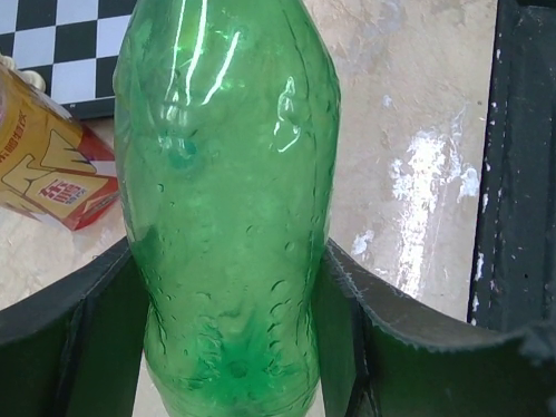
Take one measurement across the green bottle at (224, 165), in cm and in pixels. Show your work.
Actual size ≈ 4.8 cm
Edges: (118, 165), (333, 165)
Size in pixels = 333 - 118 = 215 px
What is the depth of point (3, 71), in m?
0.205
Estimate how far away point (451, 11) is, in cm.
33.7
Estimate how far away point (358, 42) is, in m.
0.338
